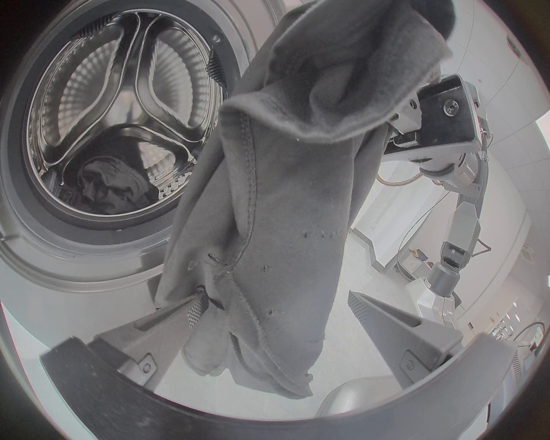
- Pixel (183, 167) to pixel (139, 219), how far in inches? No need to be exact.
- 12 inches.
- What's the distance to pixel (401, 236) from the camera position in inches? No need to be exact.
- 55 inches.
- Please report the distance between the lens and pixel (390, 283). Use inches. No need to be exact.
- 51 inches.
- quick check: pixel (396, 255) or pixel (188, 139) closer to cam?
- Pixel (188, 139).
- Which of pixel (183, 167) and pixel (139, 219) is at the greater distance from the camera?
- Pixel (183, 167).
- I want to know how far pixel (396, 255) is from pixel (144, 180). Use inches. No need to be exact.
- 82 inches.
